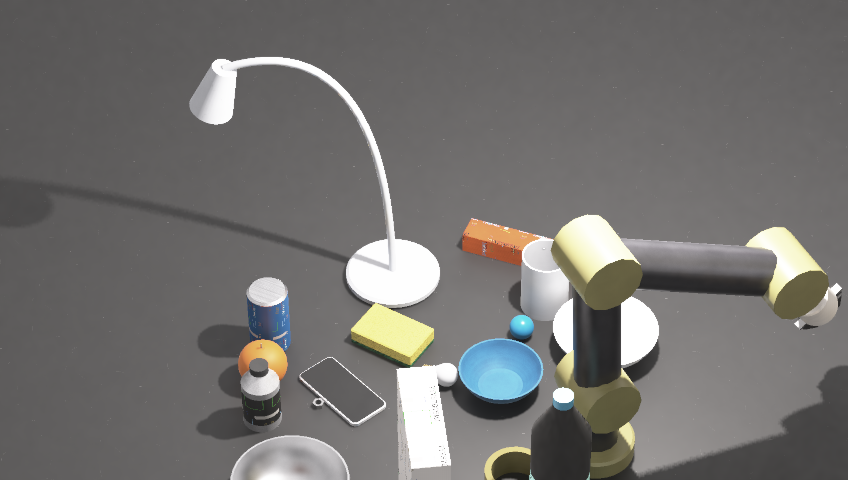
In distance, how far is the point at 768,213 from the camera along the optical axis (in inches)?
169.42

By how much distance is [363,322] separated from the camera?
407.6cm

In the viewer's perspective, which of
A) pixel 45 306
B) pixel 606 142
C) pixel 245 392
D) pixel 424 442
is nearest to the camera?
pixel 424 442

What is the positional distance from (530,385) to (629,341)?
0.646ft

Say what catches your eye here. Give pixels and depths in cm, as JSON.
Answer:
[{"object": "mug", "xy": [542, 282], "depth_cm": 405.7}, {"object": "bottle", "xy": [561, 441], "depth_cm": 358.7}]

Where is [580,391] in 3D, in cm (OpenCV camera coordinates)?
(23.6, 22.8, 377.4)

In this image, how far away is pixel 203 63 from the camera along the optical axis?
15.114ft

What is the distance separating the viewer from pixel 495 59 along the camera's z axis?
4611mm

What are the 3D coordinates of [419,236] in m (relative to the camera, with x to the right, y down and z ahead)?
(-0.008, -0.006, 4.266)

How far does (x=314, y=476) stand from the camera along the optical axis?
12.663ft

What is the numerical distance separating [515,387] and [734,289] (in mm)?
471

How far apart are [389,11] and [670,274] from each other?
1258mm

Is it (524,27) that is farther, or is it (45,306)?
(524,27)

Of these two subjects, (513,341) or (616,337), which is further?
(513,341)

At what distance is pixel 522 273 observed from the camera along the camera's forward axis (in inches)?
160.75

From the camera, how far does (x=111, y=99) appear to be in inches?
178.49

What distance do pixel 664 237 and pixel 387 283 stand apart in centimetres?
48.7

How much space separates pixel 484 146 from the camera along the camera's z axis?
174.57 inches
